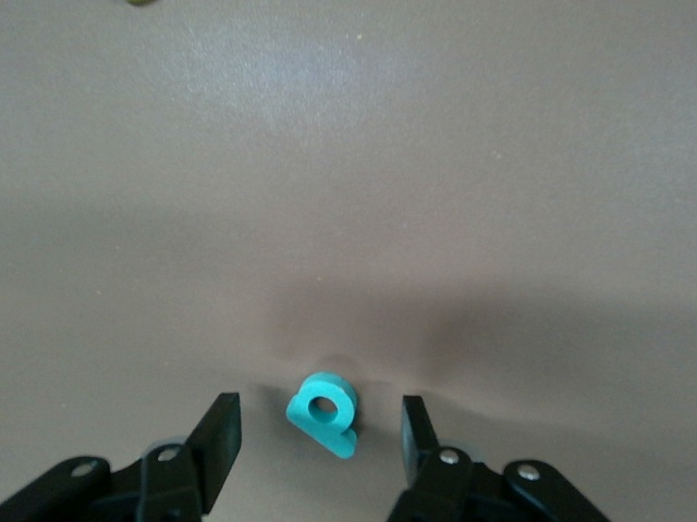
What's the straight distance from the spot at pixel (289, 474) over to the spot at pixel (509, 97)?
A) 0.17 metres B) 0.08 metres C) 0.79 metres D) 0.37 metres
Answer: A)
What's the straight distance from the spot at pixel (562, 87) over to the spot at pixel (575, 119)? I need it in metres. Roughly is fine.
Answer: 0.01 metres
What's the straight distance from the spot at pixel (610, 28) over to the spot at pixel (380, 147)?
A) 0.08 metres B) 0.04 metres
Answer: A)
